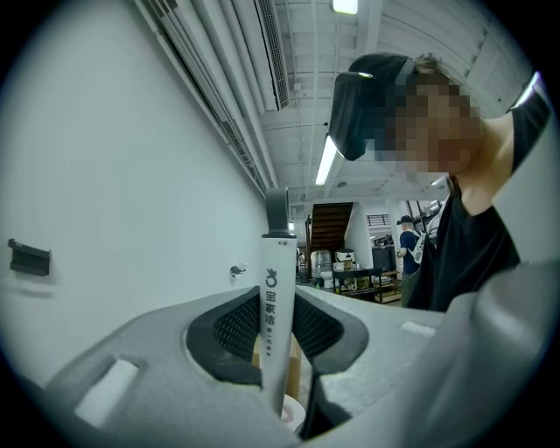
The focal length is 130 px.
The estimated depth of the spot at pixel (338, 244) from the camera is 4.6 m.
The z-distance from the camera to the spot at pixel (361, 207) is 3.5 m.
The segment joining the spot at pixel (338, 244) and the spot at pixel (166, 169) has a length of 5.1 m.
